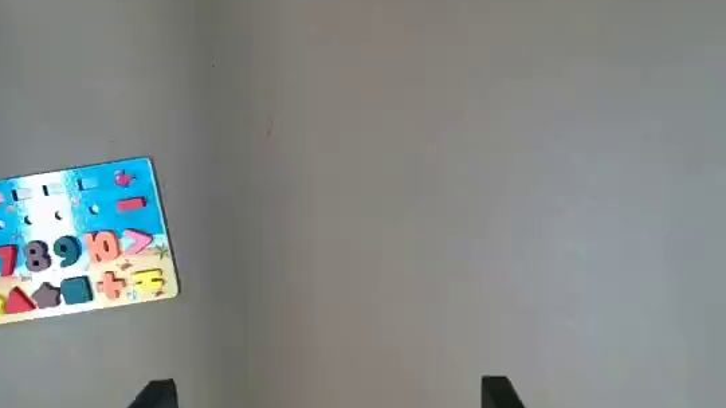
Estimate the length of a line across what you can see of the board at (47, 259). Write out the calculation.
Actual span: about 17.7 cm
Edge pixels: (34, 175), (56, 314)
Span in pixels = sqrt((56 - 34)^2 + (314 - 175)^2) = 141 px
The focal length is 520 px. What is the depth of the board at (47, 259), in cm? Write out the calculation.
Distance from the camera = focal length * actual span / span in pixels = 520 * 17.7 / 141 = 65.3 cm
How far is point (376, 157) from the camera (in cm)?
63.2
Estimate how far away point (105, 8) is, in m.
0.606
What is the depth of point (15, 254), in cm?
63.9
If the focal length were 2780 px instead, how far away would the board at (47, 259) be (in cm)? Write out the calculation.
Distance from the camera = focal length * actual span / span in pixels = 2780 * 17.7 / 141 = 349.0 cm
